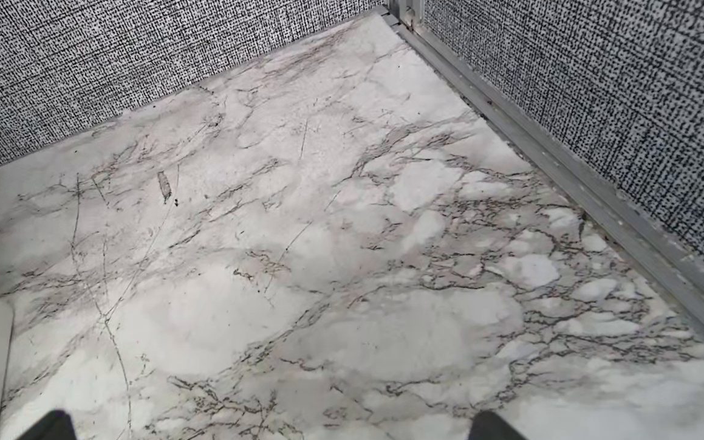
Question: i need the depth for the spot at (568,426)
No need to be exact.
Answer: 24 centimeters

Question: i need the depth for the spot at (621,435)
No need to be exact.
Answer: 23 centimeters

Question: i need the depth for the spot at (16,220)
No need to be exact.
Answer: 37 centimeters

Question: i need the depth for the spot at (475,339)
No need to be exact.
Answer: 27 centimeters

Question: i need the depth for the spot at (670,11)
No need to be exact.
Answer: 30 centimeters

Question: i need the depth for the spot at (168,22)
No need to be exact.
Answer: 43 centimeters

